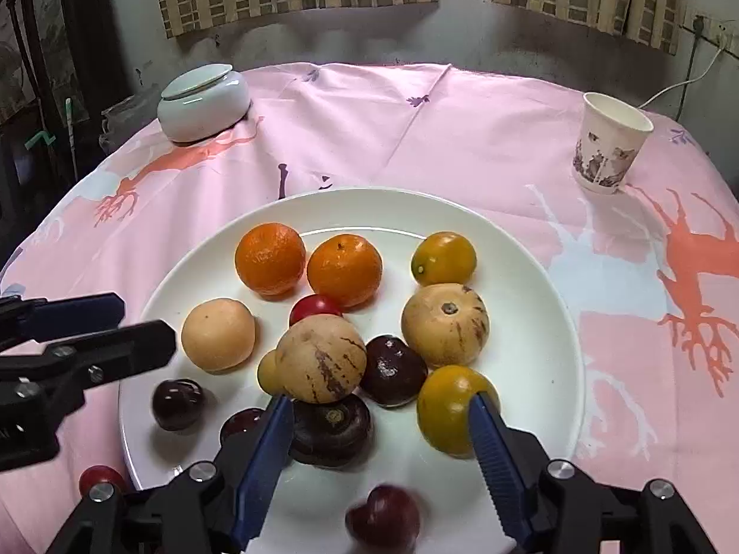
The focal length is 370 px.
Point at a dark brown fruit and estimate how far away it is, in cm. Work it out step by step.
Position in the image: (395, 373)
Endpoints: (368, 394), (412, 350)
Span in the image = √((412 - 368)² + (394 - 350)²) = 62 px
Real span ≈ 3.1 cm
Distance = focal length × real span / span in the image = 370 × 3.1 / 62 = 18.5 cm
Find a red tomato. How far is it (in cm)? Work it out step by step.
Position in the image: (315, 303)
Endpoints: (291, 312), (335, 303)
Span in the image = √((335 - 291)² + (312 - 303)²) = 45 px
Real span ≈ 2.5 cm
Distance = focal length × real span / span in the image = 370 × 2.5 / 45 = 20.6 cm
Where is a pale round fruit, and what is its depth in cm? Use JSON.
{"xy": [220, 327], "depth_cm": 18.9}
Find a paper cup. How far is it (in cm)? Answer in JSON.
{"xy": [613, 134], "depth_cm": 24.4}
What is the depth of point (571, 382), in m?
0.161
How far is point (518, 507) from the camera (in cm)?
7.1
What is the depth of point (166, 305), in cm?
21.1
